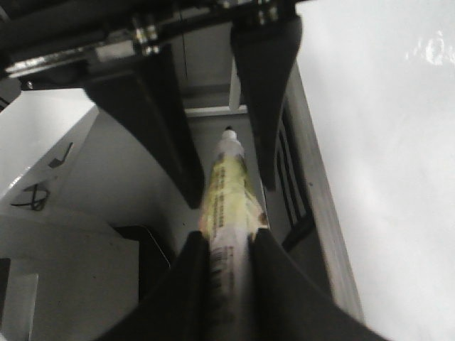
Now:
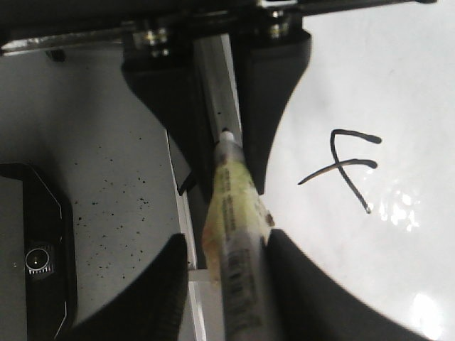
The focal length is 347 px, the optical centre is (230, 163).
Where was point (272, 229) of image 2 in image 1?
on the gripper
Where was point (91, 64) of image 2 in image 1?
[197, 134]
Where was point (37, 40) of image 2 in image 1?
moved
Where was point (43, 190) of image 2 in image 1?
[156, 250]
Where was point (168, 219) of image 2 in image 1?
hidden
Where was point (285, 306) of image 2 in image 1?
on the gripper
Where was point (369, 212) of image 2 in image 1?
out of view
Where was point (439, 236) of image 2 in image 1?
out of view
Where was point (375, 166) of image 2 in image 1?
out of view
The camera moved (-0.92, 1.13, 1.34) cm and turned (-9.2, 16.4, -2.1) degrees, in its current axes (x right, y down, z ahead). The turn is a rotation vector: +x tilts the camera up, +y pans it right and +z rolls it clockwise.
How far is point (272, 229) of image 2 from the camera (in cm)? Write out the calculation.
In image 1: it moves with the camera, so can't triangulate
Depth ≈ 11.5 cm
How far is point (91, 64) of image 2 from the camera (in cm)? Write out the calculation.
In image 1: (197, 134)
Lens distortion: small
Corrected for the turn = (197, 134) rotated by (9.2, -16.4, 2.1) degrees = (91, 69)
Shift in y = 69 - 64 = 5 px, too small to triangulate
Depth ≈ 116.7 cm
